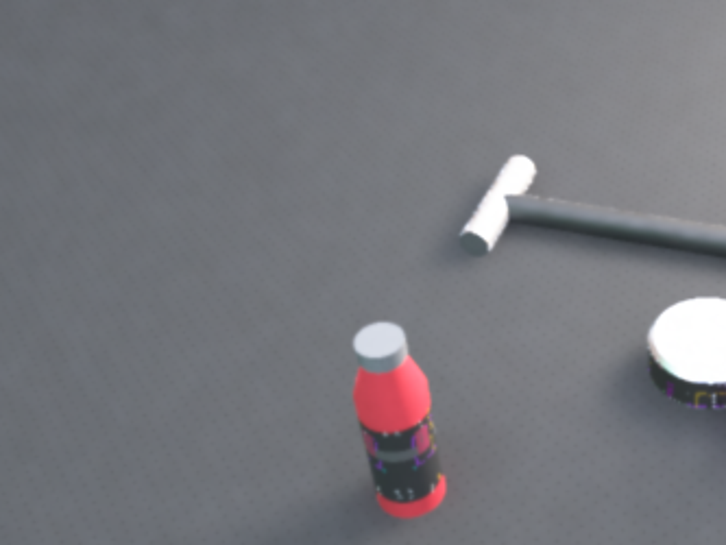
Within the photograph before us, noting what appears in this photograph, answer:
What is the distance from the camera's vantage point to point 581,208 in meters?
0.945

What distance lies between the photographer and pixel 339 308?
36.84 inches

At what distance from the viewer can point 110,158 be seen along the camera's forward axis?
3.805 feet

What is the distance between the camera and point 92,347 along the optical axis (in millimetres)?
948

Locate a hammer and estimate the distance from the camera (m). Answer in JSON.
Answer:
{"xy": [637, 227], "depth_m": 0.920}

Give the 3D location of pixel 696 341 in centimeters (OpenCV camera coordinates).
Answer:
(23.3, 4.8, 79.1)

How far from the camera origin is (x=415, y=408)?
70.6 cm

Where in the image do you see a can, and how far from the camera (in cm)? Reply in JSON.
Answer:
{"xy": [707, 352], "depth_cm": 78.1}

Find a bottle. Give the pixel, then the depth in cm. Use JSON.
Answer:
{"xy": [397, 424], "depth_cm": 70.6}

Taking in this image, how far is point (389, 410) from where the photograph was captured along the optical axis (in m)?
0.700

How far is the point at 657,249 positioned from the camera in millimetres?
928

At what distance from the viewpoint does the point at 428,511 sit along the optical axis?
76.3 centimetres
